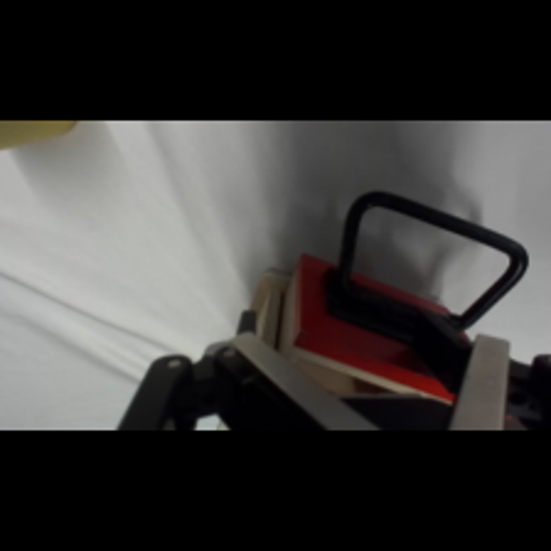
* **the spot at pixel (23, 239) camera distance:** 23.9 cm
* **depth diff the spot at pixel (146, 360) - the drawer at (370, 325):** 12.6 cm
* **distance camera to the spot at pixel (116, 404):** 31.1 cm
* **the spot at pixel (372, 161) depth:** 19.2 cm
* **3D dist the drawer at (370, 325) to the spot at pixel (372, 161):** 10.8 cm
* **the spot at pixel (18, 215) range from camera:** 23.0 cm
* **dist the spot at pixel (43, 392) to the spot at pixel (116, 404):** 8.0 cm
* **distance from camera to the spot at pixel (43, 392):** 31.4 cm
